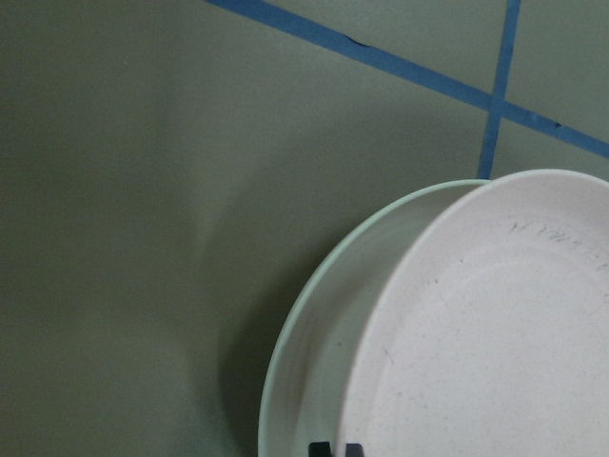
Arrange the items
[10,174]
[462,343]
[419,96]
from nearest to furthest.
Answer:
1. [10,174]
2. [462,343]
3. [419,96]

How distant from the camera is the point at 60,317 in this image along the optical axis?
6.88 inches

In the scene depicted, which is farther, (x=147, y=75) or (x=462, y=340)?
(x=462, y=340)

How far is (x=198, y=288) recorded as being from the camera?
19.4 centimetres

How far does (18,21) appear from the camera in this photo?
0.534 ft

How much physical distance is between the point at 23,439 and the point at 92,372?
0.03m

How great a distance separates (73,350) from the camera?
0.581ft

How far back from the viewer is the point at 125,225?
18.1cm

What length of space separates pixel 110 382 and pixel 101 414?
1.4 centimetres

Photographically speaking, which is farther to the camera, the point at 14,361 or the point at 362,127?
the point at 362,127

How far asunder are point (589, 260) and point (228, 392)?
0.19 meters

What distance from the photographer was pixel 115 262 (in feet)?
0.59

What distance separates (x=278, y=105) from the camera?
0.663ft

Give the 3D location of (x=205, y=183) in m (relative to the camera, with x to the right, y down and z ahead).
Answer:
(-0.043, -0.021, 0.192)

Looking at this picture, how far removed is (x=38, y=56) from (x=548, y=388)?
26.6 cm

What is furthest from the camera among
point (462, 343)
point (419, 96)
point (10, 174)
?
point (419, 96)

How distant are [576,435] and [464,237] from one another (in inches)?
4.82

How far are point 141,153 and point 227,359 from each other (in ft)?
0.32

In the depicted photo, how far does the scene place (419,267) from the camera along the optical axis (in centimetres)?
18.5

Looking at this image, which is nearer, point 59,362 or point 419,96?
point 59,362

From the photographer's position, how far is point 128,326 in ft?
0.60

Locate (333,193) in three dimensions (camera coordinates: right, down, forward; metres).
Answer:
(0.014, -0.018, 0.215)

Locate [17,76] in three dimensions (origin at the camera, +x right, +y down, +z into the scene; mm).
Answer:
(-107, -58, 164)
